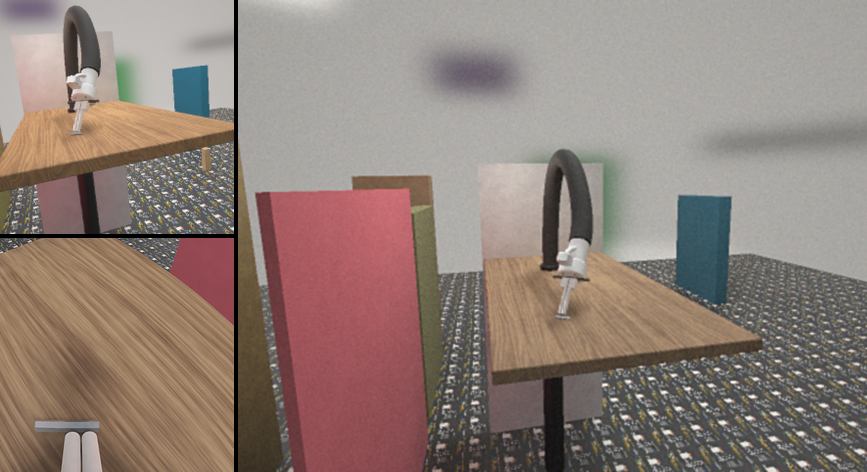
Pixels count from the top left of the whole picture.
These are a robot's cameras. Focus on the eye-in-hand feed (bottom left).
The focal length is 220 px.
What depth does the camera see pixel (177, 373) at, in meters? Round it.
Roughly 0.16 m.
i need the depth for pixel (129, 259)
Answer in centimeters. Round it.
I'd say 24 cm.
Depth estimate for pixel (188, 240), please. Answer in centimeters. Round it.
Roughly 50 cm.
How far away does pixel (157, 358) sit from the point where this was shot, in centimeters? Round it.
About 17 cm.
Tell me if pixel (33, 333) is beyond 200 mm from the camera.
No
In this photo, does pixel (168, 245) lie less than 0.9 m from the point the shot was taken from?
No
